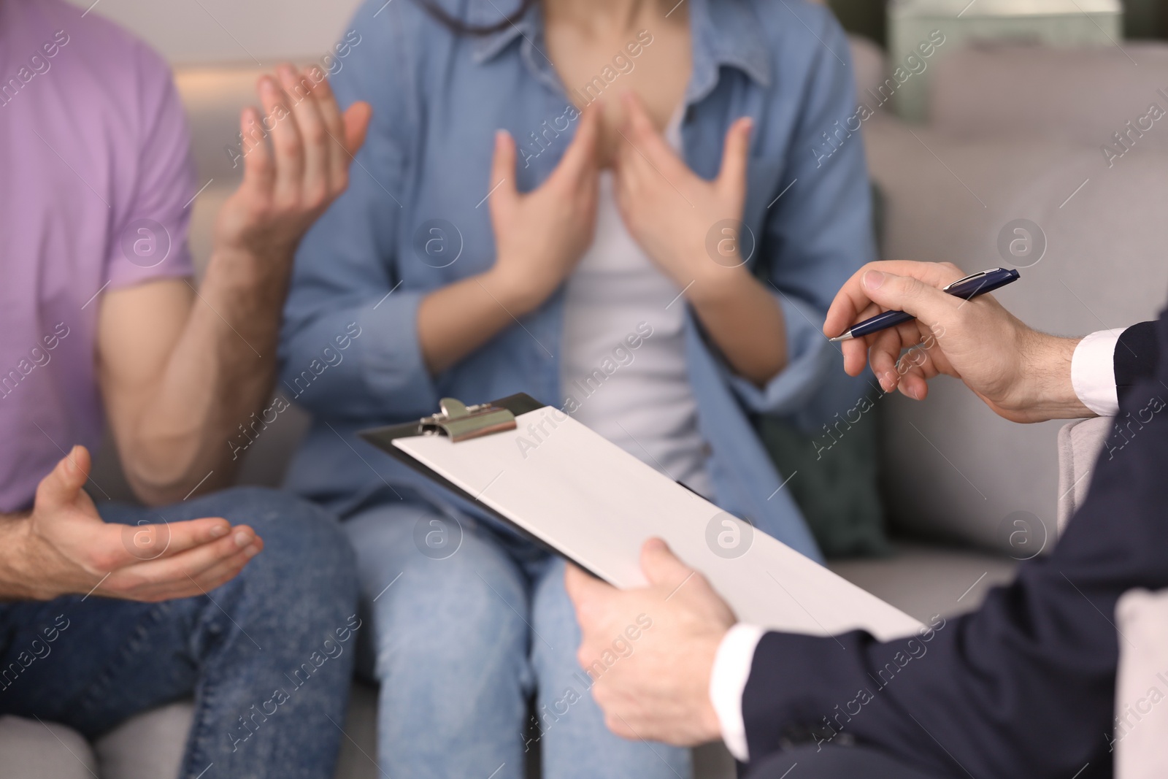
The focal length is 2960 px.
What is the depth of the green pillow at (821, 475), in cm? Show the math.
Edges: (849, 410), (878, 555)
Actual size ≈ 11.9 cm
Size in the image = √((878 - 849)² + (555 - 410)²) = 148 px
Depth = focal length × actual size / size in the image = 2960 × 11.9 / 148 = 238.0 cm
